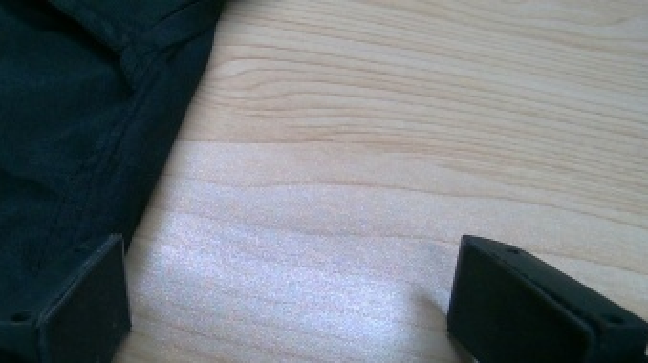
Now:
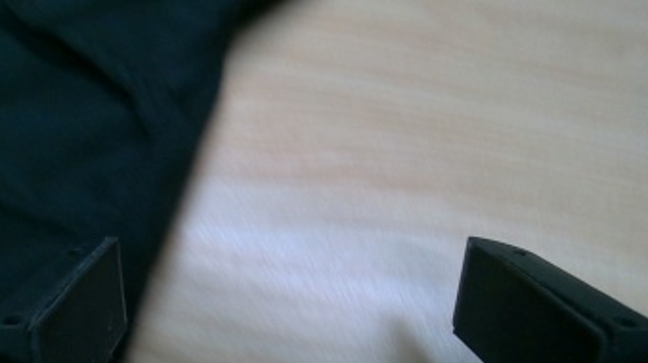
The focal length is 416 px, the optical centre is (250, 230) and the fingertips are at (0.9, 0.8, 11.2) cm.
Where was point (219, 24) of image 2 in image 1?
out of view
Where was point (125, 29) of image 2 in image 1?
out of view
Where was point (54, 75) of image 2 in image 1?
[38, 36]
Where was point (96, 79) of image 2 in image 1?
[82, 40]
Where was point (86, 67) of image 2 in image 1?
[72, 29]
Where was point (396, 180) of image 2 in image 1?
[391, 144]
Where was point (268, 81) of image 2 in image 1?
[259, 42]
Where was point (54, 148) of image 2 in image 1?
[35, 106]
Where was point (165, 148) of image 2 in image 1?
[150, 105]
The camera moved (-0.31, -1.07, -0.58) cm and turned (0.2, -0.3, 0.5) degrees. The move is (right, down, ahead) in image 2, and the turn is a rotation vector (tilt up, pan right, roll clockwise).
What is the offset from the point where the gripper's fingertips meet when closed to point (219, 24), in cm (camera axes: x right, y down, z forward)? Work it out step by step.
Match in image 1: out of view, so can't triangulate
Estimated depth ≈ 14.7 cm
Right of the camera = (x − centre x) × depth ÷ focal length = (219 − 250) × 14.7 ÷ 416 = -1.1 cm
Down from the camera = (y − centre y) × depth ÷ focal length = (24 − 230) × 14.7 ÷ 416 = -7.3 cm
Offset = (right, down, depth) − fingertips = (-1.1, -7.3, 14.7) − (0.9, 0.8, 11.2) = (-2.0, -8.1, 3.5) cm
If I closed now, would that point be between the fingertips? no
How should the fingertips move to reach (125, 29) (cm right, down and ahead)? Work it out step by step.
Match in image 1: out of view, so can't triangulate
Estimated depth ≈ 14.5 cm
Right of the camera = (x − centre x) × depth ÷ focal length = (125 − 250) × 14.5 ÷ 416 = -4.4 cm
Down from the camera = (y − centre y) × depth ÷ focal length = (29 − 230) × 14.5 ÷ 416 = -7.0 cm
Offset = (right, down, depth) − fingertips = (-4.4, -7.0, 14.5) − (0.9, 0.8, 11.2) = (-5.3, -7.8, 3.3) cm
If I closed now, would that point be between the fingertips? no
